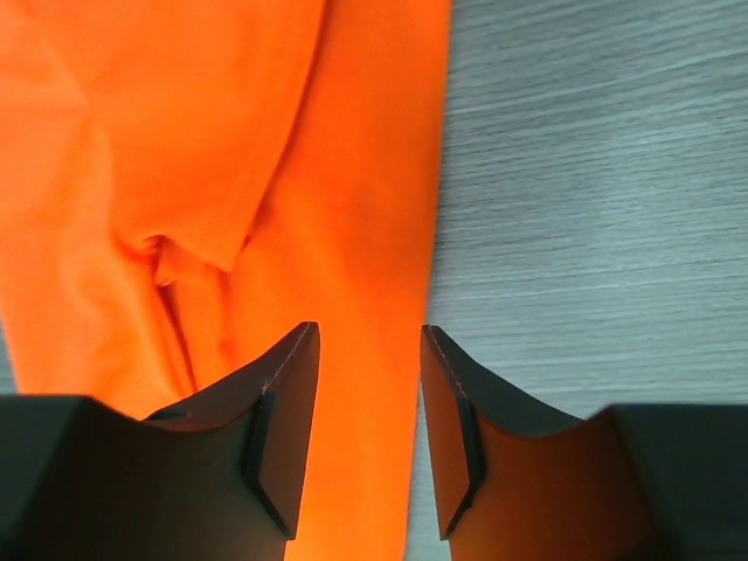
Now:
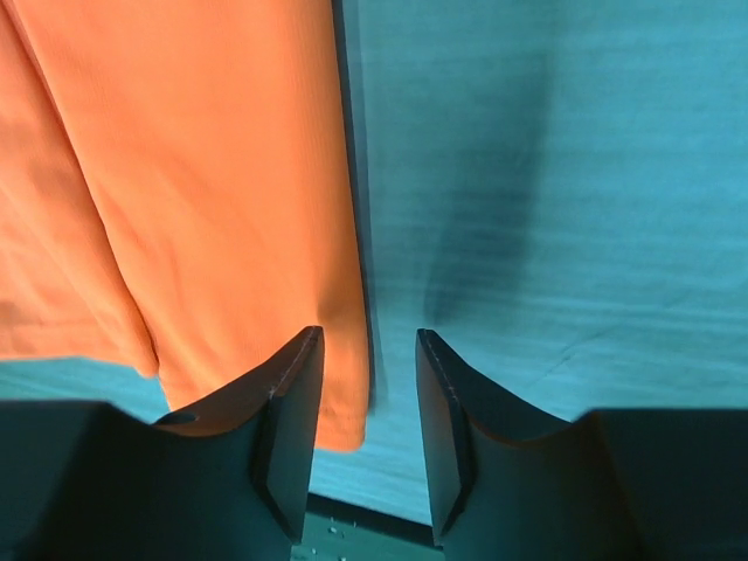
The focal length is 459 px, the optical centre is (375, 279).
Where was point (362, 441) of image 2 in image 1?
out of view
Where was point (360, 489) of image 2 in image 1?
out of view
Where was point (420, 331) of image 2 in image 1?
on the gripper
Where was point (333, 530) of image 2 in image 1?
out of view
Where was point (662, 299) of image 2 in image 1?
out of view
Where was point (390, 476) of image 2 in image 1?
out of view
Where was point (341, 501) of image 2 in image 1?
out of view
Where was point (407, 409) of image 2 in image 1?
out of view
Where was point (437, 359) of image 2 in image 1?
on the gripper
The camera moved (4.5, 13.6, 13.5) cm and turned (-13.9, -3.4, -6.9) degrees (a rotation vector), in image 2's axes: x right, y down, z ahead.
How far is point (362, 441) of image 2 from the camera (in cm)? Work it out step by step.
Same point in image 1: out of view, so can't triangulate
Depth by eye ≈ 19.2 cm
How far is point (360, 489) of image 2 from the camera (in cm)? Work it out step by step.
Same point in image 1: out of view, so can't triangulate
Depth by eye ≈ 21.9 cm
